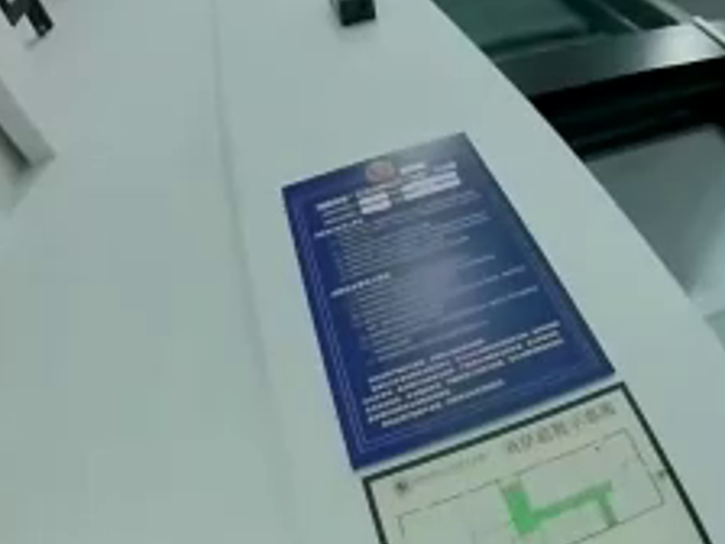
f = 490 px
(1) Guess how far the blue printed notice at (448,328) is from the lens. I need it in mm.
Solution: 569 mm
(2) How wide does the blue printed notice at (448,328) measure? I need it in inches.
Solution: 11.5 in
